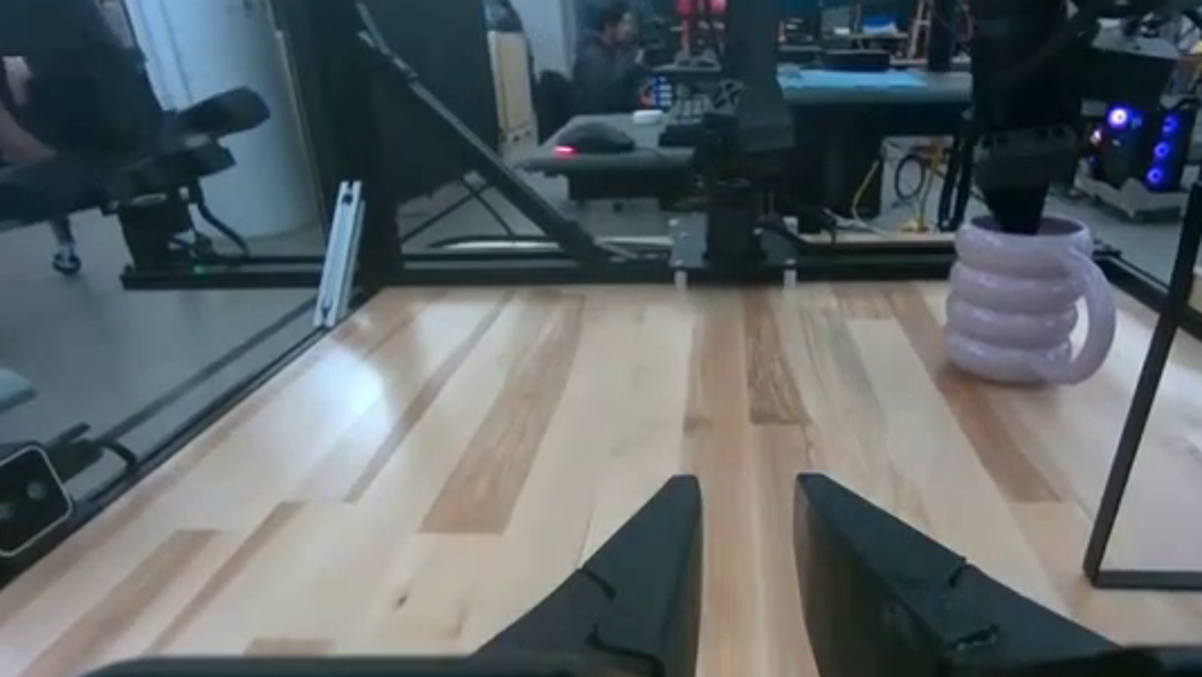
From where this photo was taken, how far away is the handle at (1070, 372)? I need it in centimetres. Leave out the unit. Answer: 46.4
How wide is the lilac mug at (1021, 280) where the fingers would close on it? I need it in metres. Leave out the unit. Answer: 0.108
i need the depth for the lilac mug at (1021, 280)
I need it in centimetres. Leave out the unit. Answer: 47.1
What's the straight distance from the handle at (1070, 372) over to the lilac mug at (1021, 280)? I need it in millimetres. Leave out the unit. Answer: 66
